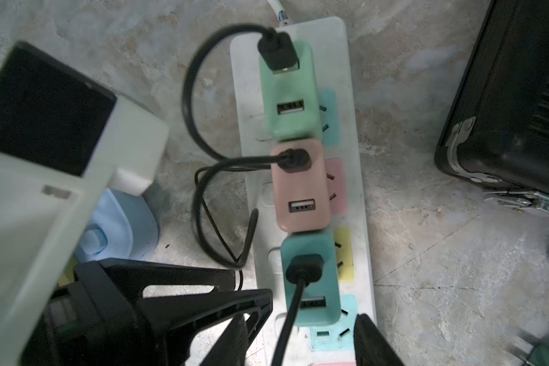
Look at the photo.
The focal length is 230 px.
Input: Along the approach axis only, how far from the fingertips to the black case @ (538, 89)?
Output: about 0.055 m
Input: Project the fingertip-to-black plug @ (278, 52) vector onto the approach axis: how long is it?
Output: about 0.042 m
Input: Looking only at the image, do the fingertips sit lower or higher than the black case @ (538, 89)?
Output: lower
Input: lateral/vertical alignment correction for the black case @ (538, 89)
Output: right by 0.112 m and up by 0.081 m
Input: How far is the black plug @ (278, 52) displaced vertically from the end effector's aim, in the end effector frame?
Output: up by 0.095 m
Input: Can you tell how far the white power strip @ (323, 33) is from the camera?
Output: about 0.149 m
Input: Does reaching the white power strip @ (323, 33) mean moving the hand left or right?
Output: right
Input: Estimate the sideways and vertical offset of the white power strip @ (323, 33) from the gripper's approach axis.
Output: right by 0.016 m and up by 0.109 m
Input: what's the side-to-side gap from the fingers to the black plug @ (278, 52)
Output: left by 0.008 m
